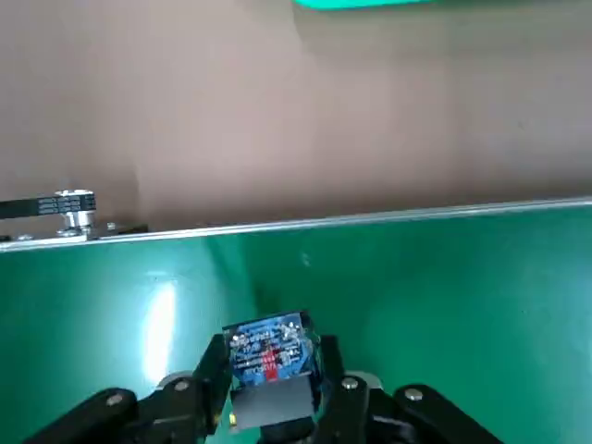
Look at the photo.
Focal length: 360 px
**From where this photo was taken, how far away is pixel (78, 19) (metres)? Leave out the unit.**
0.236

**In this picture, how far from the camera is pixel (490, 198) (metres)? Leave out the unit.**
0.245

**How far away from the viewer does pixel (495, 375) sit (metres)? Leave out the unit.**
0.188

